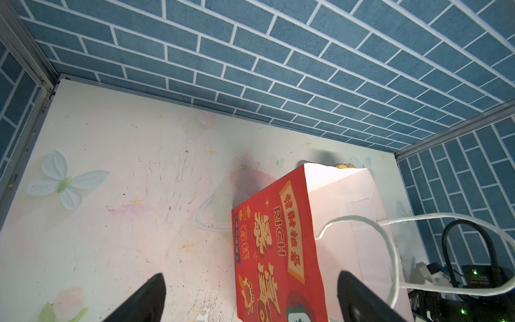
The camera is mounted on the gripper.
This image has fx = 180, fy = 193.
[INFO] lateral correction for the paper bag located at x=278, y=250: right
